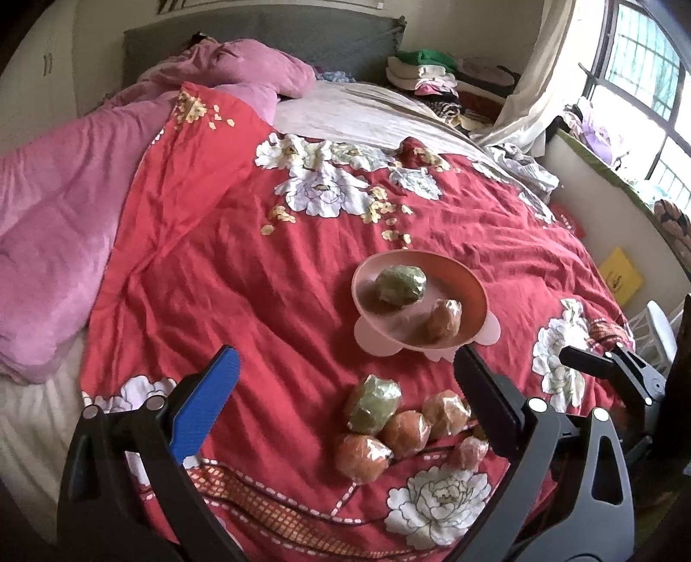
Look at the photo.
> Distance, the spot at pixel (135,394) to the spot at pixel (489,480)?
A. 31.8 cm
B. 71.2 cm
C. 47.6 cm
A. 31.8 cm
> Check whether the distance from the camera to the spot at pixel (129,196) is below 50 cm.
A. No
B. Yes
B. Yes
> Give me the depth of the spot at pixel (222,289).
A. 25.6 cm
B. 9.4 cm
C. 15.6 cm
A. 25.6 cm
